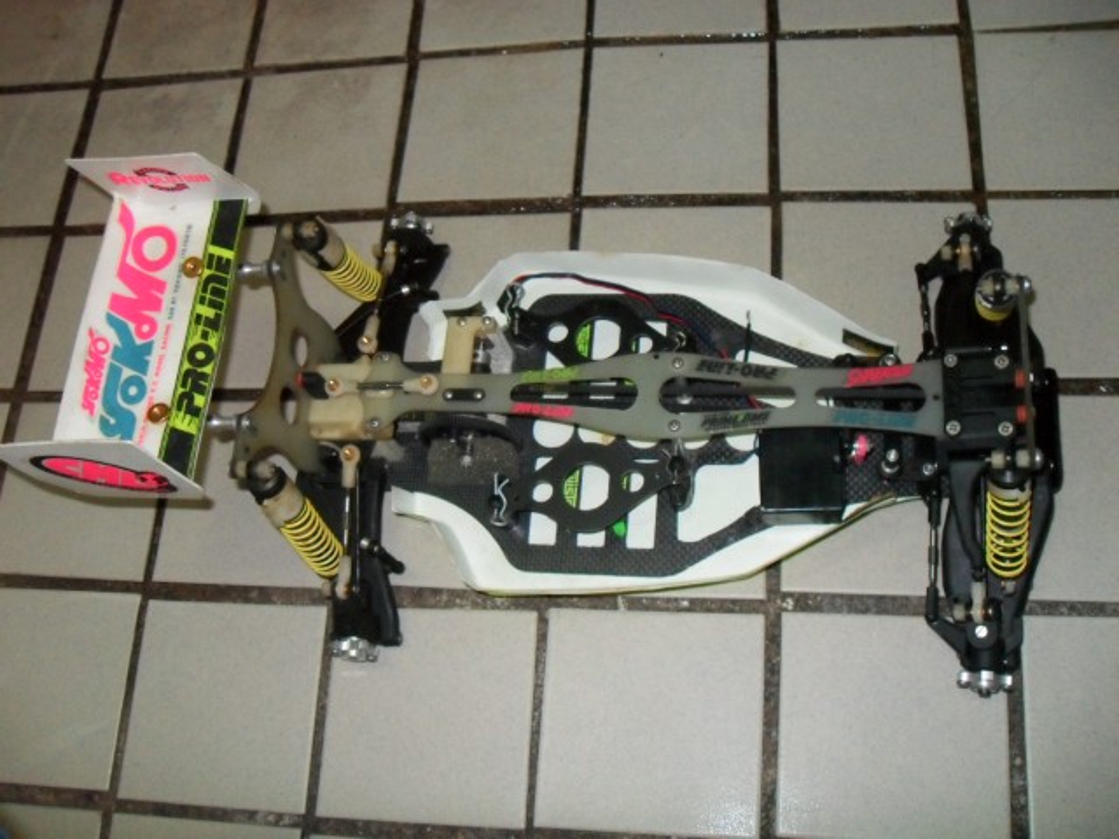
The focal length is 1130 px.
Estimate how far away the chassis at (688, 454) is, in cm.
48.6
